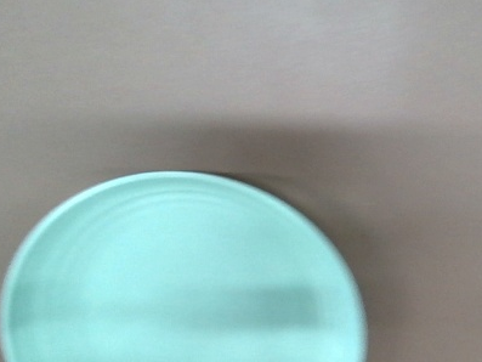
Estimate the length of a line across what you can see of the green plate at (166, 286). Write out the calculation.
Physical size ≈ 19.1 cm
Opposite edges: (3, 349), (347, 269)
Size in the image = √((347 − 3)² + (349 − 269)²) = 353 px
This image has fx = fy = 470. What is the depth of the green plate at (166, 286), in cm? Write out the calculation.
Depth = focal length × physical size ÷ size in the image = 470 × 19.1 ÷ 353 = 25.4 cm
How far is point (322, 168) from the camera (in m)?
0.258
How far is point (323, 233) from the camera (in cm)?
26.9
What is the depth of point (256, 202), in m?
0.242
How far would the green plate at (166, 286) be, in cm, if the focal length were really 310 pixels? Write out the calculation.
Depth = focal length × physical size ÷ size in the image = 310 × 19.1 ÷ 353 = 16.8 cm
